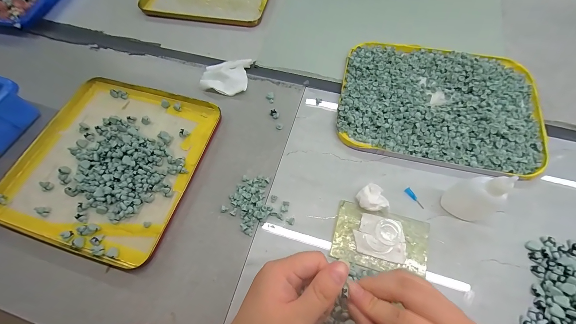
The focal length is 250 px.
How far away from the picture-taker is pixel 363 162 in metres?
0.339

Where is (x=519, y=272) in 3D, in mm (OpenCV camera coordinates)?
(258, 123, 276)

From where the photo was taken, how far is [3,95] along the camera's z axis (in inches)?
13.50

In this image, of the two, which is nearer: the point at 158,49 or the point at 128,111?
the point at 128,111

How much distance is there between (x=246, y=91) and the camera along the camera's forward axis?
0.399 metres

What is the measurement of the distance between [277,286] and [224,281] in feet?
0.414

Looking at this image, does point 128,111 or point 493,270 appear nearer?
point 493,270

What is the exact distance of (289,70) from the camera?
1.368 ft

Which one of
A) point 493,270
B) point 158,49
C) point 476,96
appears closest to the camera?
point 493,270

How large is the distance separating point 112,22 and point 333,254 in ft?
1.844

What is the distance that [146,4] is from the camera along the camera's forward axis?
19.15 inches

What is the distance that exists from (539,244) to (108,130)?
581mm

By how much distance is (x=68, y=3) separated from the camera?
50.0 centimetres

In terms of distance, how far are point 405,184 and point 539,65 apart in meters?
0.333

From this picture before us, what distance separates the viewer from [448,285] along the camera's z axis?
0.883 ft

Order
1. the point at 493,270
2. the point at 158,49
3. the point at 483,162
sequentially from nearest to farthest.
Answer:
the point at 493,270 → the point at 483,162 → the point at 158,49

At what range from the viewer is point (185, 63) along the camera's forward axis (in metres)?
0.430

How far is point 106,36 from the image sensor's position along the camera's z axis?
0.476 m

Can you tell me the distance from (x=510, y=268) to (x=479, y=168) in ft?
0.385

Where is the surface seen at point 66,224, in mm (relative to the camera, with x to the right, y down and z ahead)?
(-286, 81, 320)

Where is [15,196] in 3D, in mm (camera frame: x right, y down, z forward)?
(-380, 48, 346)

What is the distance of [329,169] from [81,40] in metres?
0.534

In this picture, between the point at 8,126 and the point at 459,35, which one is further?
the point at 459,35
